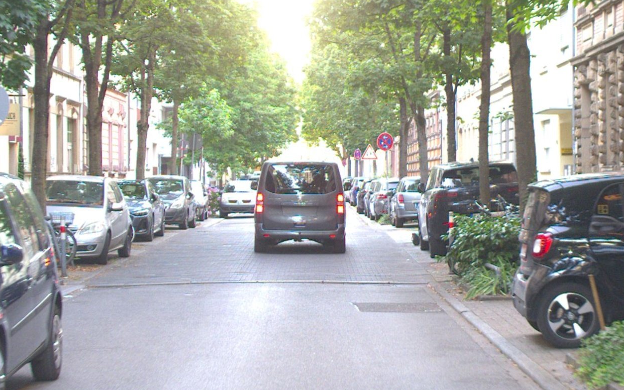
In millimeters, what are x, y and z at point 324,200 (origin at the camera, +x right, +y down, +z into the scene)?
(255, 108, 33991)

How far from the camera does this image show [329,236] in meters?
34.0

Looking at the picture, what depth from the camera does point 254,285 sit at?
2570 centimetres

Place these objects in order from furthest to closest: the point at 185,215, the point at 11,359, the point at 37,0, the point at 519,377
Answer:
the point at 185,215 → the point at 37,0 → the point at 519,377 → the point at 11,359

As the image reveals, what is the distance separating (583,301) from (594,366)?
2373 millimetres

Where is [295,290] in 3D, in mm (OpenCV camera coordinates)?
(-231, 1337, 24352)

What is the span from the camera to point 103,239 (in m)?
31.1

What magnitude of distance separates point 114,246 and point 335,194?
5.06 m

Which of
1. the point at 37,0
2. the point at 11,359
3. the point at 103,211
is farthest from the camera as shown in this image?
the point at 103,211

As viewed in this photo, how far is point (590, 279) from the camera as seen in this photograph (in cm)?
1554

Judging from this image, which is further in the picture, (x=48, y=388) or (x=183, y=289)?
(x=183, y=289)

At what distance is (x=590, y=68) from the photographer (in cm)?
4243

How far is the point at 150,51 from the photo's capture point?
47237mm

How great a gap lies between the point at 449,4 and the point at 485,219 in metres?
7.57

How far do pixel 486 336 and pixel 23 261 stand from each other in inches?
279

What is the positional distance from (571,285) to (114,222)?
16.9 m

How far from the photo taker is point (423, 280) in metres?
26.8

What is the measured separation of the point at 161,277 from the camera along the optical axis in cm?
2767

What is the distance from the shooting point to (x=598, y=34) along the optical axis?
4126 centimetres

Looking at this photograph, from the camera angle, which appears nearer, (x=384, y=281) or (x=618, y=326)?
(x=618, y=326)

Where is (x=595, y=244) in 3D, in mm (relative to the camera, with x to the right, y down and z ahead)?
(2533, 441, 15340)

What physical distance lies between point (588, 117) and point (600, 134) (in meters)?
0.85

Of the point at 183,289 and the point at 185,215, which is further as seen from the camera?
the point at 185,215
